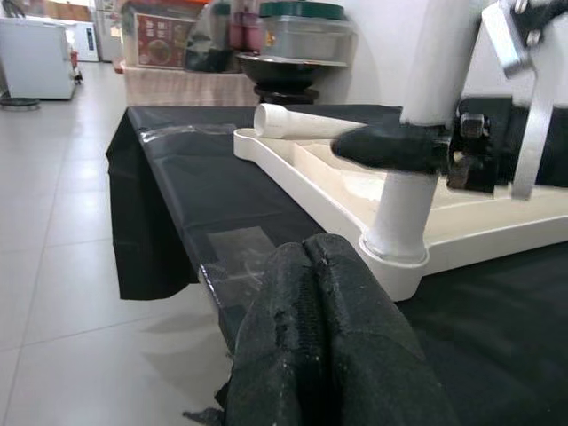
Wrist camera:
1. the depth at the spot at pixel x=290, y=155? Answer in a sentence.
The distance between the lens and the spot at pixel x=290, y=155 is 52.9 cm.
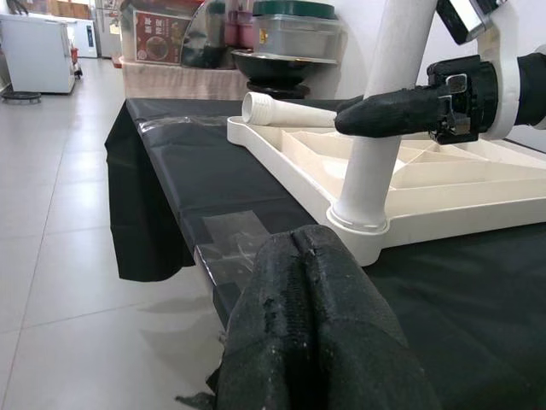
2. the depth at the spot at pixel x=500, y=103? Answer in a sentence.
The distance between the lens and the spot at pixel x=500, y=103 is 22.8 cm.
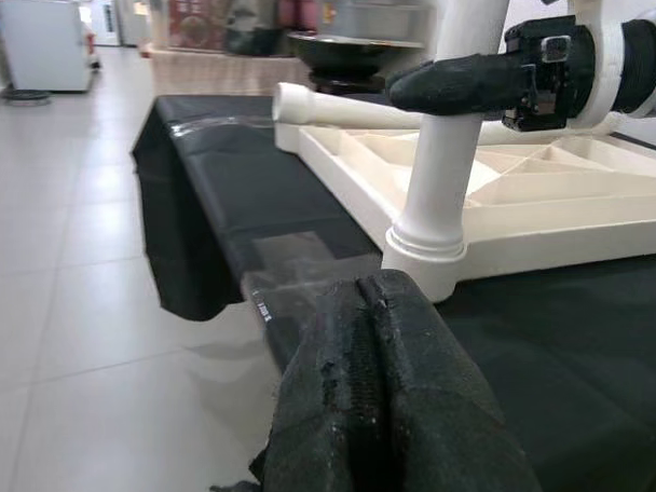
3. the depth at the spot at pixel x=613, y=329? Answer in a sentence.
The distance between the lens and the spot at pixel x=613, y=329 is 29.0 cm.
